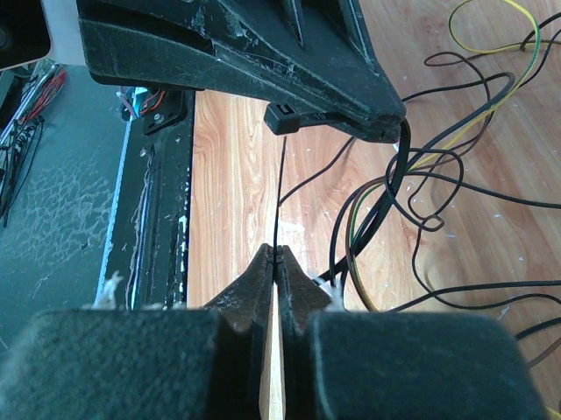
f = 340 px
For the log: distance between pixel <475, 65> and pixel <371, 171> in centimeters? The estimated distance from pixel <371, 171> to pixel <475, 65> is 11.5 cm.
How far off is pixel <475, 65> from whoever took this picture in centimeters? From where the picture was taken, pixel <475, 65> is about 26.3 cm away.
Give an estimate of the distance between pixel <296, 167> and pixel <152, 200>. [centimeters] The real-world distance between pixel <296, 167> and pixel <152, 200> is approximately 19.1 cm.
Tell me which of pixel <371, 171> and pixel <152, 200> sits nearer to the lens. Between pixel <371, 171> and pixel <152, 200>, the lens is nearest to pixel <371, 171>.
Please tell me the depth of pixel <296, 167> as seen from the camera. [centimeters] The camera is separated from pixel <296, 167> by 31.1 cm.
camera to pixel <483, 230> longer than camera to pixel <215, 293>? nope
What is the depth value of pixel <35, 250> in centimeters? From the lens, pixel <35, 250> is about 49.4 cm away.
